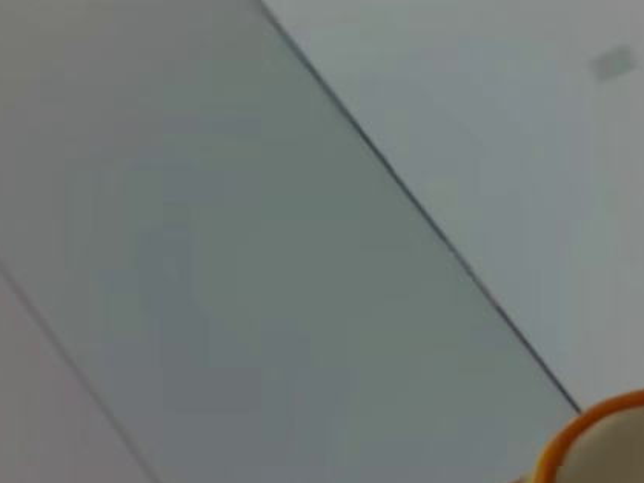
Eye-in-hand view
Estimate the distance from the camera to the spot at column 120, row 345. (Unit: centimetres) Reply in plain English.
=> It's roughly 53.5 cm from the lens.
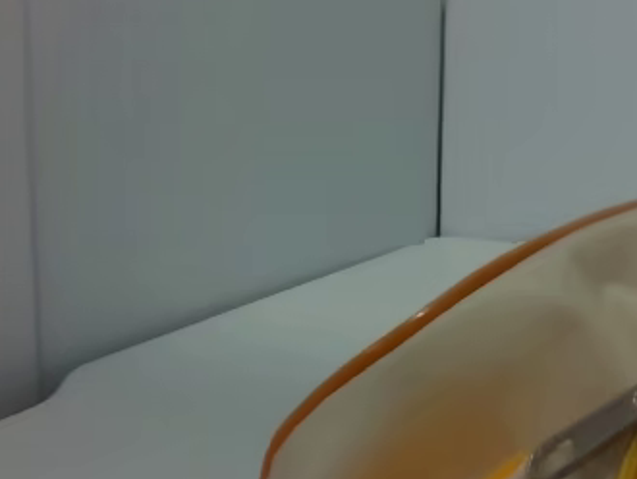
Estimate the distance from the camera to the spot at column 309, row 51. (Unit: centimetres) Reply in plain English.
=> It's roughly 72.1 cm from the lens.
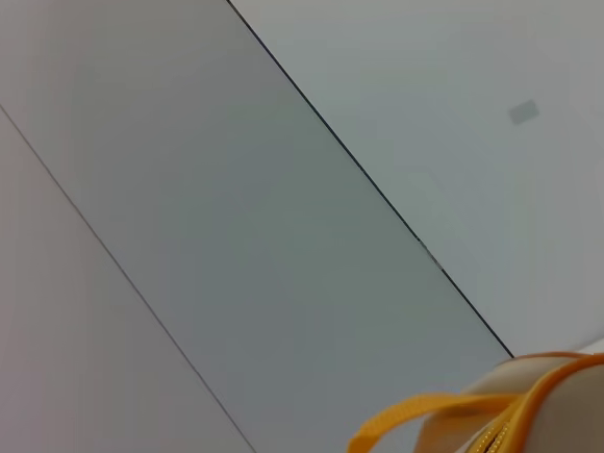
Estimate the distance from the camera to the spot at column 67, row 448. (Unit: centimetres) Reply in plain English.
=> It's roughly 42.2 cm from the lens.
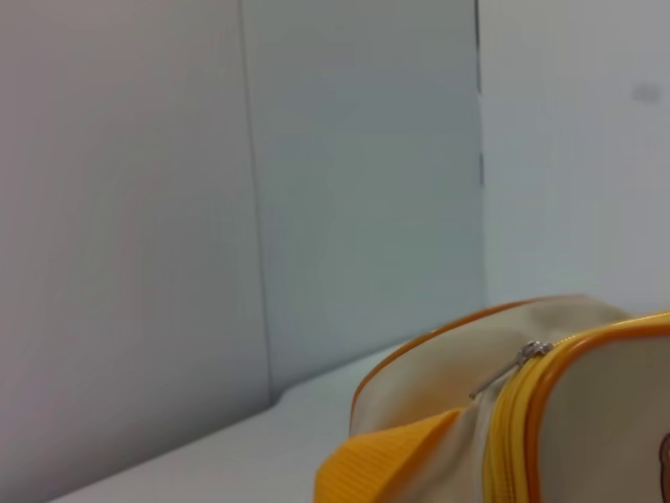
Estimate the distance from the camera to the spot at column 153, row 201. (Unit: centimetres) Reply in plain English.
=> It's roughly 47.8 cm from the lens.
